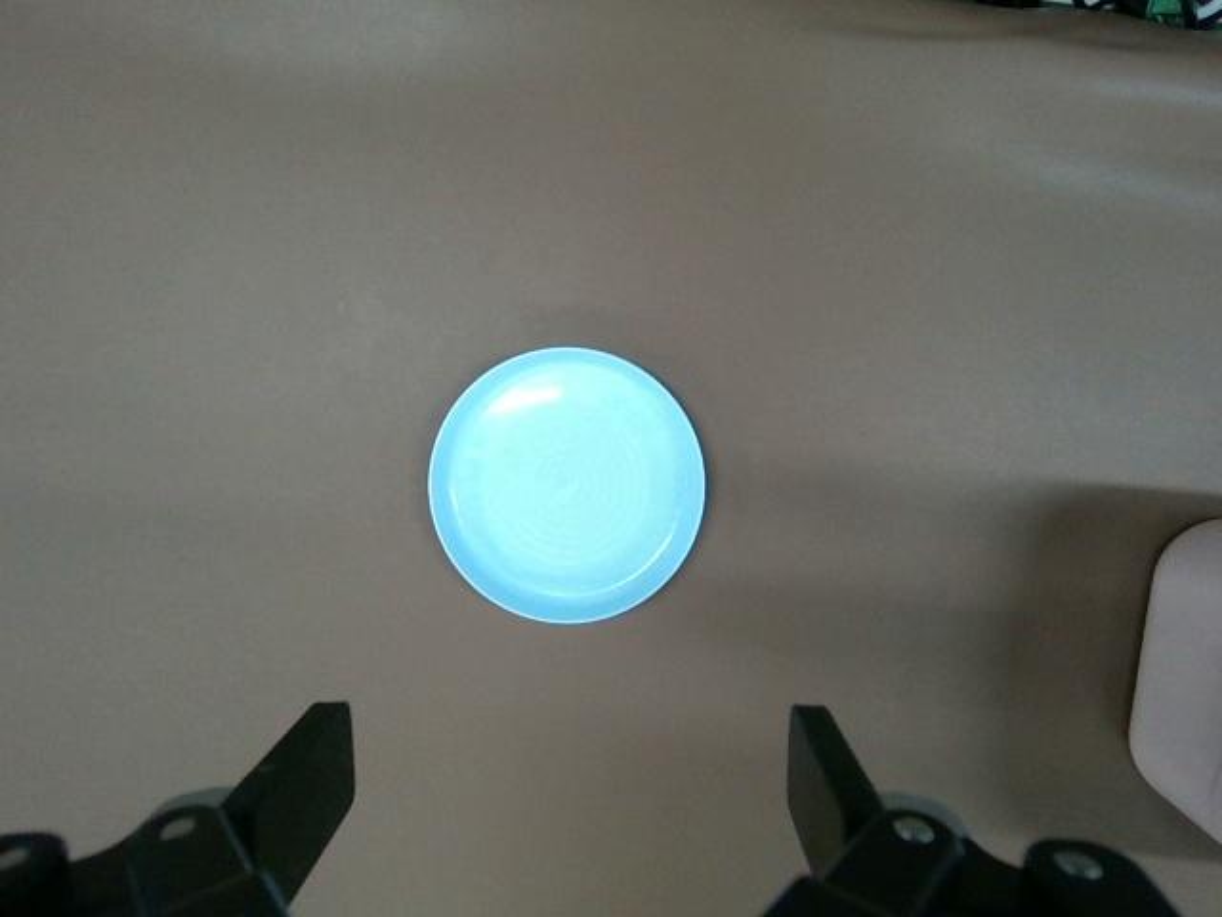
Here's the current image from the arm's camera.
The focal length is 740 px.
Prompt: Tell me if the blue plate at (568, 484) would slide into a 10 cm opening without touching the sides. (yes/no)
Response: No

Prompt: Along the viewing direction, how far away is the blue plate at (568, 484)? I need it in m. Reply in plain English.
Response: The blue plate at (568, 484) lies at roughly 0.510 m from the camera.

